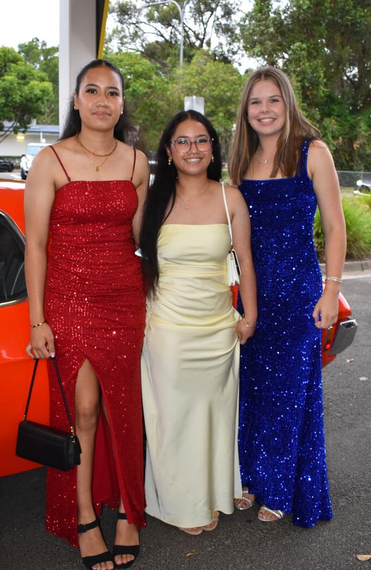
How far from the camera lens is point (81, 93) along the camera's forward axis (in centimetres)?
246

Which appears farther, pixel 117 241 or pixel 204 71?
pixel 204 71

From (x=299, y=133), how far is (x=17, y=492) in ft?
7.74

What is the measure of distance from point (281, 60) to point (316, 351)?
19.7 metres

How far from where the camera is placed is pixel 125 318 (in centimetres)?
251

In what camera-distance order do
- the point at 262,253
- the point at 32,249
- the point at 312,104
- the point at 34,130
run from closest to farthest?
the point at 32,249
the point at 262,253
the point at 312,104
the point at 34,130

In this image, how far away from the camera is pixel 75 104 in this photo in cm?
252

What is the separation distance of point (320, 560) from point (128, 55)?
28096 mm

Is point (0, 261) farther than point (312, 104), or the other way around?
point (312, 104)

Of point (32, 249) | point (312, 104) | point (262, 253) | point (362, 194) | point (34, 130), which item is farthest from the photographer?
point (34, 130)

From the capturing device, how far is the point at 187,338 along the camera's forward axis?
8.54 feet

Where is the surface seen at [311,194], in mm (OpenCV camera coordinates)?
(579, -415, 2714)

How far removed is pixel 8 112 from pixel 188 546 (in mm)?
32246

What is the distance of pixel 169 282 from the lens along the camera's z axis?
2.60m

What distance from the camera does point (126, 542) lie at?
2617 mm

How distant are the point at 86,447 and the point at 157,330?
1.95ft

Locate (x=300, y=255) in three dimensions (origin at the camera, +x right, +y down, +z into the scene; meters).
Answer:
(0.54, -0.14, 2.77)

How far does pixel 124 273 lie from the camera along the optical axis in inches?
97.5

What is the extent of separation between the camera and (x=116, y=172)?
248 centimetres

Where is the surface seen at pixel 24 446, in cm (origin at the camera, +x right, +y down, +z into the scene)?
(-66, 66, 243)

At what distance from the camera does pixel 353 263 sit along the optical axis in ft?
33.3

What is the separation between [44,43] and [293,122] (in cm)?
6692

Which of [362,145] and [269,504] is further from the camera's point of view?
[362,145]
